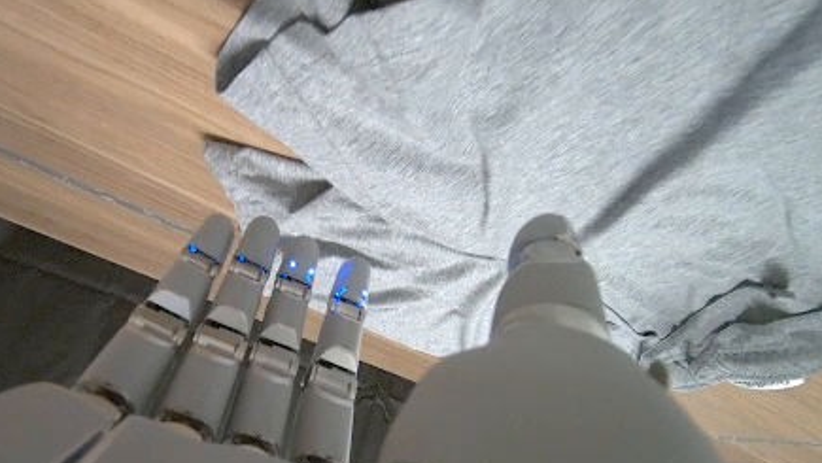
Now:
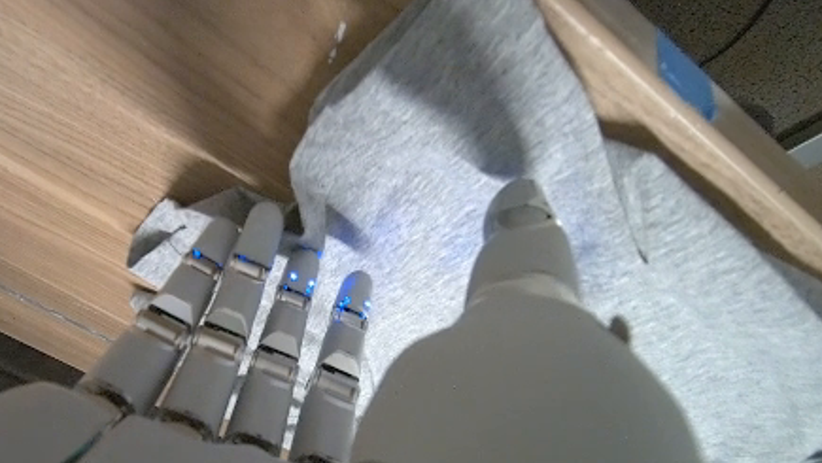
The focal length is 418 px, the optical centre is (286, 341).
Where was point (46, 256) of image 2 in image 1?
[103, 114]
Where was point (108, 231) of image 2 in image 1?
[184, 59]
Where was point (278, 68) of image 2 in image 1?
out of view
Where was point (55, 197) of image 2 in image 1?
[123, 18]
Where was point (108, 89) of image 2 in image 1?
out of view
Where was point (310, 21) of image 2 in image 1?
out of view
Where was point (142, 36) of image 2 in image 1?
out of view
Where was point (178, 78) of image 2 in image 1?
out of view
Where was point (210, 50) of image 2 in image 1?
out of view
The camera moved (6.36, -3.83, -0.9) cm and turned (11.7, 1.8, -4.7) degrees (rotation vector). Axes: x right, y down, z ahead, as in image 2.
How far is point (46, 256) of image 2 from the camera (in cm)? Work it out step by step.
Match in image 1: (103, 114)
Lens distortion: small, but non-square pixels can throw off triangulation
Depth by eye ≈ 35.8 cm
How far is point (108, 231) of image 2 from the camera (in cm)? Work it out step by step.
Match in image 1: (184, 59)
Lens distortion: small, but non-square pixels can throw off triangulation
Depth by eye ≈ 29.0 cm
